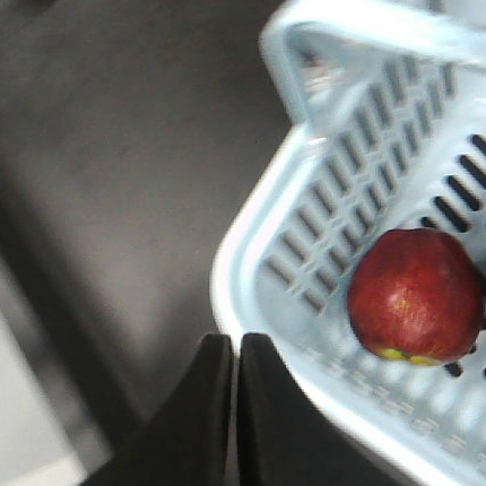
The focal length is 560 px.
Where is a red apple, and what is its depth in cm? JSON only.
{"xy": [414, 293], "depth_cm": 33.2}
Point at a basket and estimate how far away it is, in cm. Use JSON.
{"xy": [407, 95], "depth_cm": 33.7}
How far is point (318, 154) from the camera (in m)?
0.296
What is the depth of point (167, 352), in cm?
44.5
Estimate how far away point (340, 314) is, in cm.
38.3
